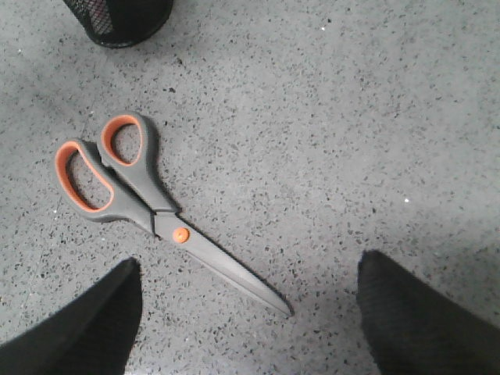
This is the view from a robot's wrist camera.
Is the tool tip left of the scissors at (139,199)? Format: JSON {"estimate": false}
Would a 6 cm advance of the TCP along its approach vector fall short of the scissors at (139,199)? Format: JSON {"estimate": true}
